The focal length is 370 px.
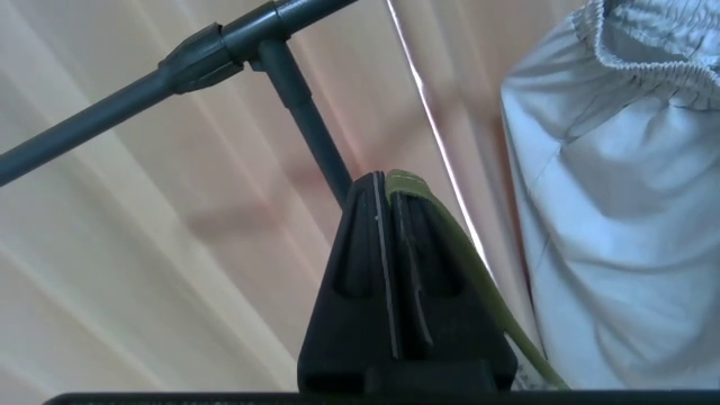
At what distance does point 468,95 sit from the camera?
0.46 metres

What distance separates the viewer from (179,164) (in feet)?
1.45

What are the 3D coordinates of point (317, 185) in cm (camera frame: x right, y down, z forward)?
(-5.3, -2.2, 48.4)

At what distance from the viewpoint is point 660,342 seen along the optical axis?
442 millimetres

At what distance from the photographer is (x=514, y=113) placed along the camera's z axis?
475mm

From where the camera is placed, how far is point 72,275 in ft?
1.63

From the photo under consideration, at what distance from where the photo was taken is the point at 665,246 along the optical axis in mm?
371

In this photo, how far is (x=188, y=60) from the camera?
232 millimetres

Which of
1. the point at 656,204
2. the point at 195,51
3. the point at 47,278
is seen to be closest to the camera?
the point at 195,51

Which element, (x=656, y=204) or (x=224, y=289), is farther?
(x=224, y=289)

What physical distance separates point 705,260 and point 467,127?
0.908 feet

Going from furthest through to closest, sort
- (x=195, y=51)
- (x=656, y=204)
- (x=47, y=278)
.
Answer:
(x=47, y=278) > (x=656, y=204) > (x=195, y=51)

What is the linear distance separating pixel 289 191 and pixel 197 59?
262 millimetres

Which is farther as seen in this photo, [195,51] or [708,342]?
[708,342]

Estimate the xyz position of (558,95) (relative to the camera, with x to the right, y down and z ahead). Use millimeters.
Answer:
(225, -120, 407)

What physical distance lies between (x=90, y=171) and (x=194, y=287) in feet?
0.66

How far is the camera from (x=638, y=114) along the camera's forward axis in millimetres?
321

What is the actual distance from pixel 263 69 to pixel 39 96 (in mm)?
291

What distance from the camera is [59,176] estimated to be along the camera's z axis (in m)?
0.42

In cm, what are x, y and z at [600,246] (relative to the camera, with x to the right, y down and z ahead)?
(29.1, 5.5, 43.5)

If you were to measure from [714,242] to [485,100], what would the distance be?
0.890ft

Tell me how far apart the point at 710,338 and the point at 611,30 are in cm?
33.8

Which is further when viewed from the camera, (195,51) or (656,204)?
(656,204)
